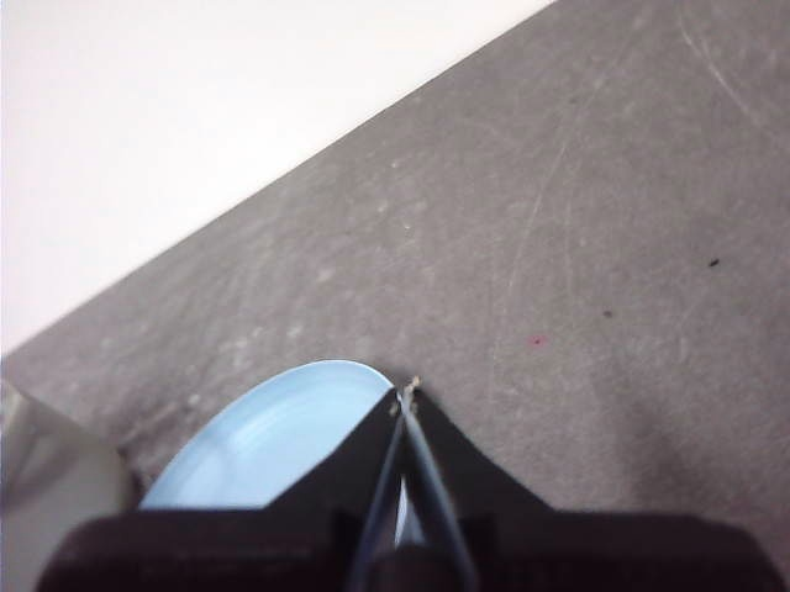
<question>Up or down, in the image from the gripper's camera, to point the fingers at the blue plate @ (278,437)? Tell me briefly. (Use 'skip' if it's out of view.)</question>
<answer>Camera frame says down.</answer>
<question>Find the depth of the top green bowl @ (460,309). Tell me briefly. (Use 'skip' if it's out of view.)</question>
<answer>skip</answer>
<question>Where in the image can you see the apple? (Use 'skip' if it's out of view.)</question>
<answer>skip</answer>
